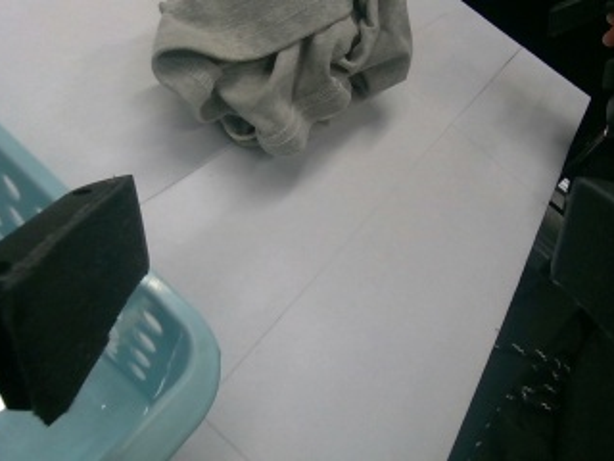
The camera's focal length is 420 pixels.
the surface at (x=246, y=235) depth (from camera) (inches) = 9
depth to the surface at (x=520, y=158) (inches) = 15
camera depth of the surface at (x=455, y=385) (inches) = 9
